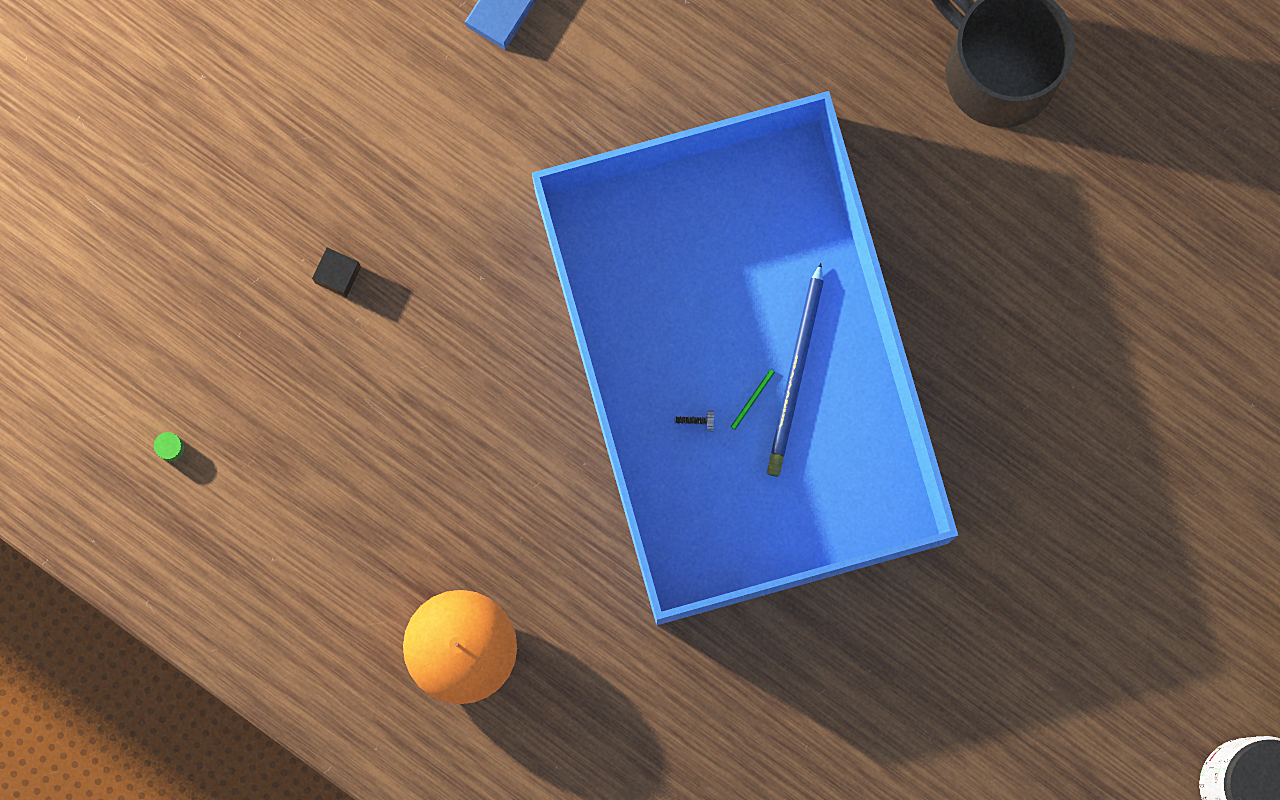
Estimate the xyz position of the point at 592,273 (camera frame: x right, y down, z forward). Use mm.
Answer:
(-32, -84, 2301)

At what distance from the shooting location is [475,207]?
2.31 meters

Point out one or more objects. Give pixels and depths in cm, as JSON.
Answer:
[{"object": "bolt", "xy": [698, 420], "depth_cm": 228.0}]

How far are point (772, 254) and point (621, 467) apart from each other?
0.17 meters

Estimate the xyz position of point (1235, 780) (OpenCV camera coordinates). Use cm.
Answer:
(37.3, 23.9, 216.6)

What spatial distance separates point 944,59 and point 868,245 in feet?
0.55

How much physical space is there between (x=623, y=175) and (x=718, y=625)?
0.31 m

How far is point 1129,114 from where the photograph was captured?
2.32 metres

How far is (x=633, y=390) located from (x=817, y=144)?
0.677 feet

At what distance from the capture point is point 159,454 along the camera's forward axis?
2.27 metres

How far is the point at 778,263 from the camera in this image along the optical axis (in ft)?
7.55

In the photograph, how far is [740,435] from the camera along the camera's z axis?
2288 mm

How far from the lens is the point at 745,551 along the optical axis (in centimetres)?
227.9

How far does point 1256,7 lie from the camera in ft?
7.62

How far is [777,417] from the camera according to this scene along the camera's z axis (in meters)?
2.29
